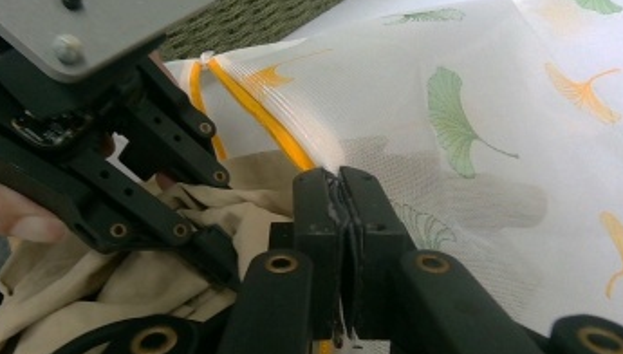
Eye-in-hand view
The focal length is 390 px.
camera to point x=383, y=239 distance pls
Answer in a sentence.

It's 8 centimetres away.

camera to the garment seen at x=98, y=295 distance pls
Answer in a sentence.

It's 17 centimetres away.

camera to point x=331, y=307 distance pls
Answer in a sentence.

It's 8 centimetres away.

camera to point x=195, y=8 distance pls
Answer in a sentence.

It's 11 centimetres away.

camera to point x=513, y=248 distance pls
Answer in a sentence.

It's 23 centimetres away.

